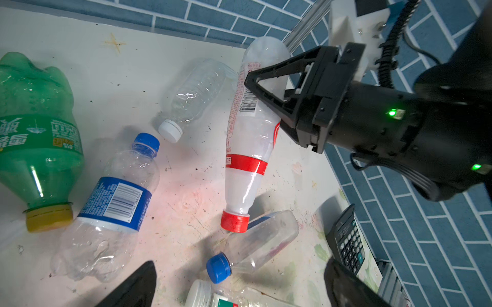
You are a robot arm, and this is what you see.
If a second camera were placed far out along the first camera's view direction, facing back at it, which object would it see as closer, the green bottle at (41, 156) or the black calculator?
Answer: The black calculator
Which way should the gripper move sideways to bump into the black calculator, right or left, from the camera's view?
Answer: Right
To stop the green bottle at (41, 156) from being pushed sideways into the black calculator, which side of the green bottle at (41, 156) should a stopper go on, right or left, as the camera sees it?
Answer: Right
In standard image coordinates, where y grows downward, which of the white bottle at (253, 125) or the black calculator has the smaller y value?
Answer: The white bottle
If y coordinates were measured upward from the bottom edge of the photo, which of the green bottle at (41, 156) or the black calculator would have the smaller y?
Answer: The black calculator
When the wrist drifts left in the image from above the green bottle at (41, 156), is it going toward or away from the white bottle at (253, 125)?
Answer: Away from
